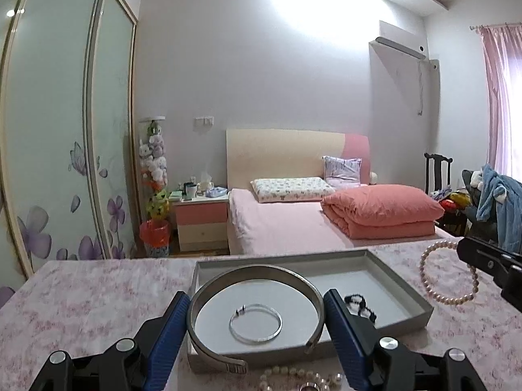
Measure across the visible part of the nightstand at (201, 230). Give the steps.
Actual size ~ 46.9 cm
Endpoints: (199, 196), (203, 250)
Size in the image = sqrt((203 - 199)**2 + (250 - 196)**2) = 54 px
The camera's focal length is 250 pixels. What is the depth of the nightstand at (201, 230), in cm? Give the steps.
Distance = focal length * actual size / size in the image = 250 * 46.9 / 54 = 217.1 cm
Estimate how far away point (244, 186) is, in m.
2.296
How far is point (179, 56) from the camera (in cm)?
182.5
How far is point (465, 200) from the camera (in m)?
1.714
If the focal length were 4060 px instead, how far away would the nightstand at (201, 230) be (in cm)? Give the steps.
Distance = focal length * actual size / size in the image = 4060 * 46.9 / 54 = 3526.2 cm
